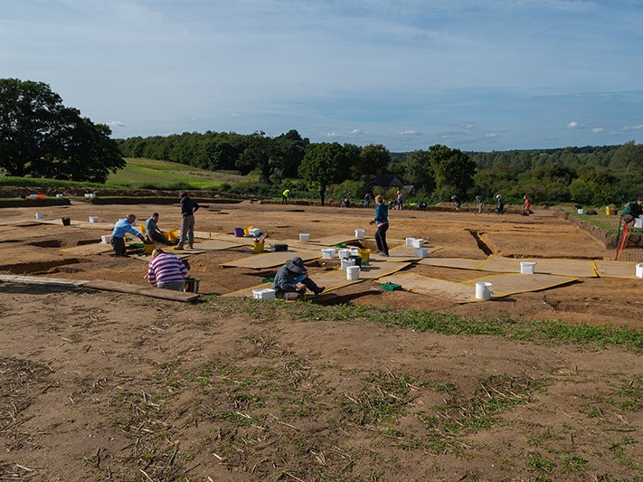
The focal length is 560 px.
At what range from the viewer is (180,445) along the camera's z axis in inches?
158

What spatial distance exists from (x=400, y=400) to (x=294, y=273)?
187 inches

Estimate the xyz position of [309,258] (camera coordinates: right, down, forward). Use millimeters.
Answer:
(-288, 425, 13856)

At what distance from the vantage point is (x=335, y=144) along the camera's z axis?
70.2 metres

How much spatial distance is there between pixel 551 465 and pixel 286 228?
17.8 metres

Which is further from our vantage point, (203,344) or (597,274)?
(597,274)

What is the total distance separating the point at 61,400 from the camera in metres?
4.77

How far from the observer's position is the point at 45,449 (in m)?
3.98

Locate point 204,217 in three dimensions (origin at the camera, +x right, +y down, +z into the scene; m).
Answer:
(-5.33, -1.08, 25.76)

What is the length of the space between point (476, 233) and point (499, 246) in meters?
4.73

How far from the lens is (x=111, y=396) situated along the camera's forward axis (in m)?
4.81

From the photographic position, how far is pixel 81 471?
3.71m

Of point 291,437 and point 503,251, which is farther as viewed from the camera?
point 503,251

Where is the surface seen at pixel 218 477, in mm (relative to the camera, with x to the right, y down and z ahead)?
(-662, 1519, 3619)

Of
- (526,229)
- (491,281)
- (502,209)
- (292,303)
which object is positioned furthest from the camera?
(502,209)

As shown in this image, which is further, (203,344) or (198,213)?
(198,213)

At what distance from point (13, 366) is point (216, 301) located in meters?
3.21

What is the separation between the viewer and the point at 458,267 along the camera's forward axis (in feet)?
41.4

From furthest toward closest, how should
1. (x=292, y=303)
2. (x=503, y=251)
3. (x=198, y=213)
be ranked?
(x=198, y=213) → (x=503, y=251) → (x=292, y=303)

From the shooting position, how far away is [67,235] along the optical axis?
57.8ft

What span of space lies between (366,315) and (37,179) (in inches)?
1584

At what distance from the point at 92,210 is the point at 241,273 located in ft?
63.3

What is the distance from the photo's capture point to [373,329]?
21.7 feet
